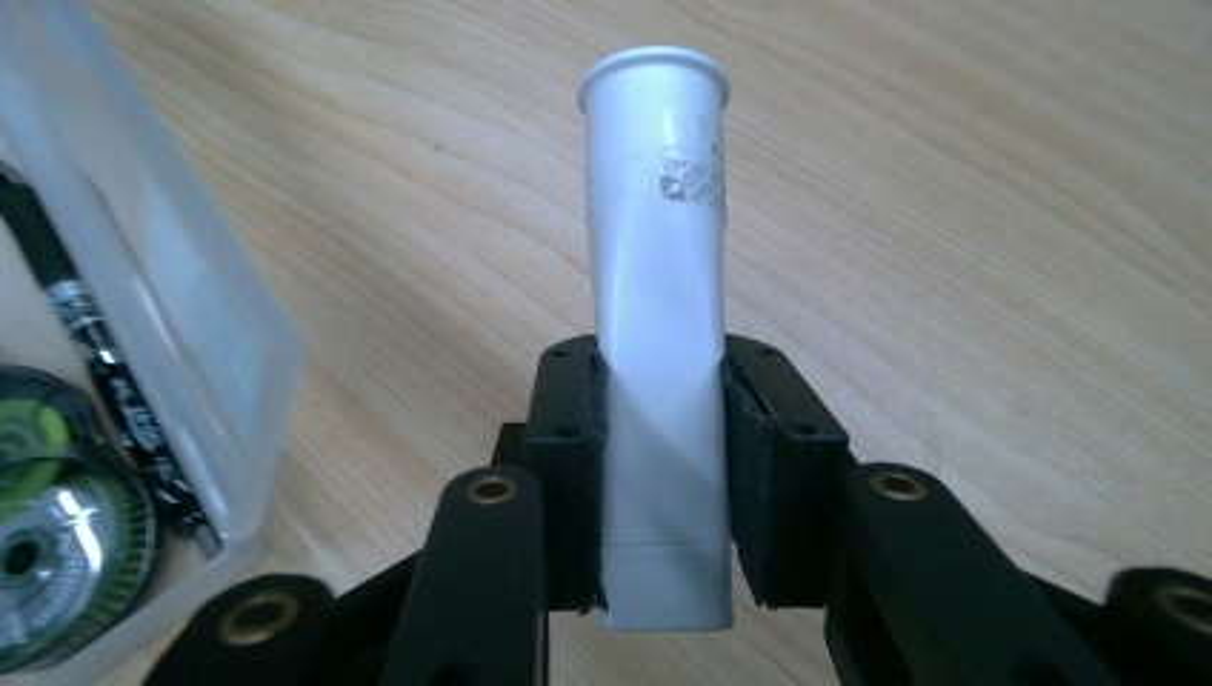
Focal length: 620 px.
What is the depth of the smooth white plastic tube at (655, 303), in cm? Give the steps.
Real size: about 8.8 cm
Endpoints: (654, 47), (658, 630)
Apparent size = sqrt((658 - 654)^2 + (630 - 47)^2) = 583 px
Distance = focal length * real size / apparent size = 620 * 8.8 / 583 = 9.4 cm
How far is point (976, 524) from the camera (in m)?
0.064
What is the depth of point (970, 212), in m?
0.193
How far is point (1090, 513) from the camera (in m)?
0.161
